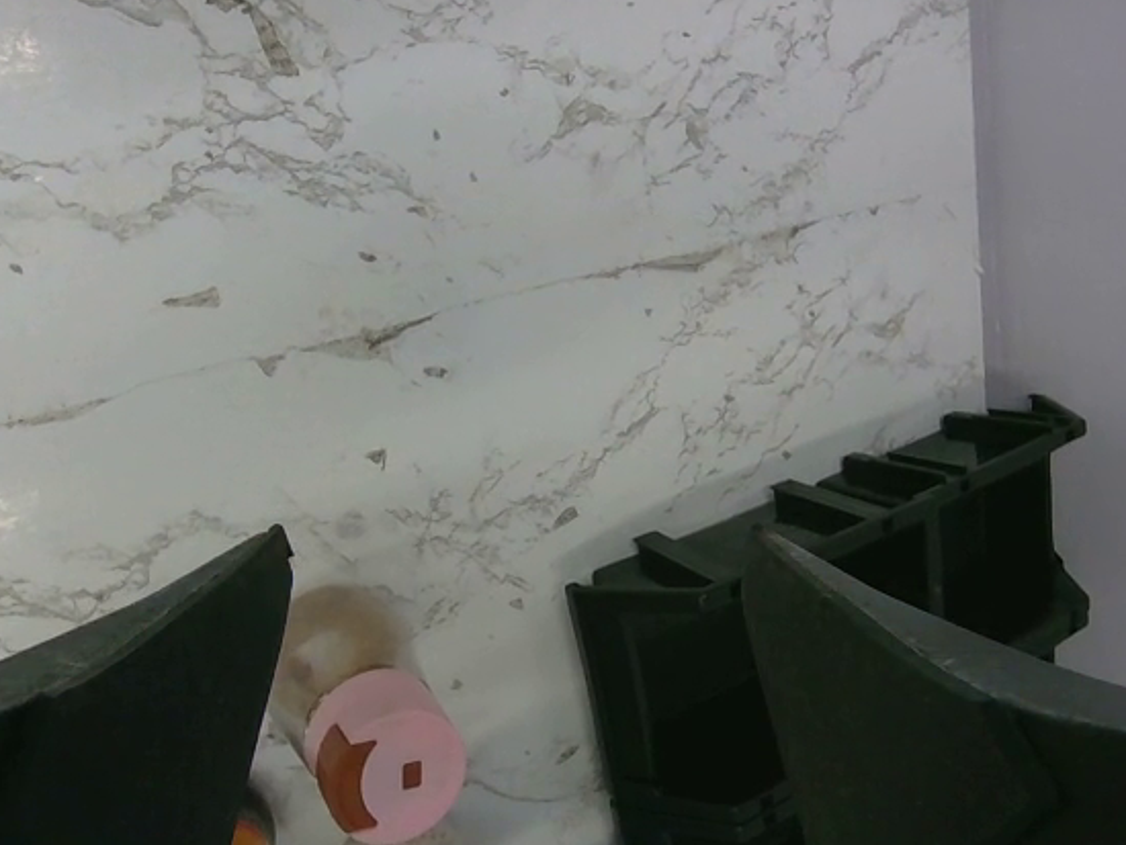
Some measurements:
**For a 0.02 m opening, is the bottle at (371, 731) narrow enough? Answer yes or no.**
No

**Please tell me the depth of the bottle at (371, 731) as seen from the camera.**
Approximately 24.9 cm

